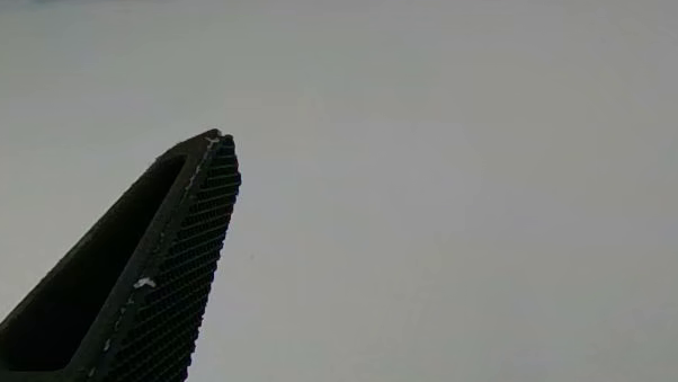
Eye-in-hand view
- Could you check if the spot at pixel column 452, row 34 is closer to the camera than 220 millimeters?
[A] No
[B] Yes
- A
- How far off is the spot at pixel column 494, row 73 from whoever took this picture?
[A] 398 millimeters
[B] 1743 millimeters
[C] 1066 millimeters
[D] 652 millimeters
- A
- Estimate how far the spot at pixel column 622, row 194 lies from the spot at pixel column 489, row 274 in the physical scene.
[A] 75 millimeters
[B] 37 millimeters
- A
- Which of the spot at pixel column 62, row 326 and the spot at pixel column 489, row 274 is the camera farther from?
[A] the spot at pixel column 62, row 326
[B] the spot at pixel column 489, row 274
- B
